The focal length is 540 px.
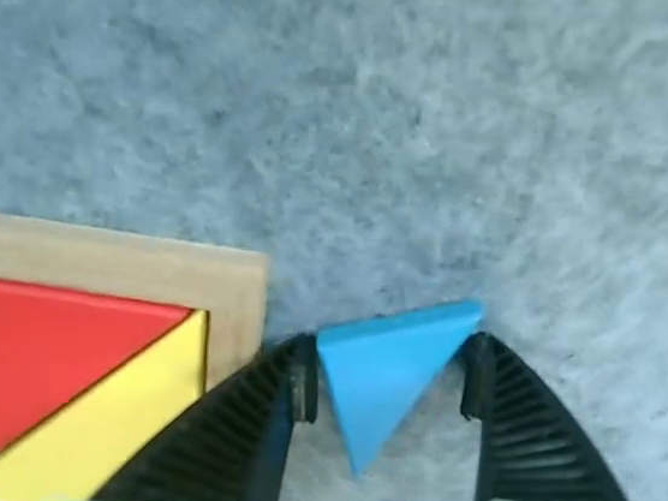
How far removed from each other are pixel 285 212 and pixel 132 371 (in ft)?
0.15

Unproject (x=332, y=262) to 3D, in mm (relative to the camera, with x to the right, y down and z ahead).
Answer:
(0, 3, 113)

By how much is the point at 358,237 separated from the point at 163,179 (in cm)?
4.0

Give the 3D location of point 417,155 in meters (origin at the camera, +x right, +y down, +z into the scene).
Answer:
(0.016, -0.018, 0.104)

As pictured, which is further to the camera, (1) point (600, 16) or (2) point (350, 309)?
(2) point (350, 309)

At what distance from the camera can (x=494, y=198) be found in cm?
10.6

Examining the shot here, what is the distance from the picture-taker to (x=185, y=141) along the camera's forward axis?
10.5 cm

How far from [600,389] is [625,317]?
0.02 m

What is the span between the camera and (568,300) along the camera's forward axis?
11.3 cm

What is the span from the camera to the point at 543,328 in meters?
0.12

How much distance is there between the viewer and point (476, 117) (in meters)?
0.10

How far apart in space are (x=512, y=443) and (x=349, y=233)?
4.9 centimetres

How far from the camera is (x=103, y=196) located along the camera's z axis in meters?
0.11

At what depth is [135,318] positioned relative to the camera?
10.9cm

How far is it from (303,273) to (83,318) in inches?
1.74

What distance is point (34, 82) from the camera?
0.10 metres

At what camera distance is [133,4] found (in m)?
0.10

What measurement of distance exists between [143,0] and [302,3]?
2.8 centimetres

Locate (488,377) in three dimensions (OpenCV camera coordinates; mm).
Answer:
(29, 24, 102)
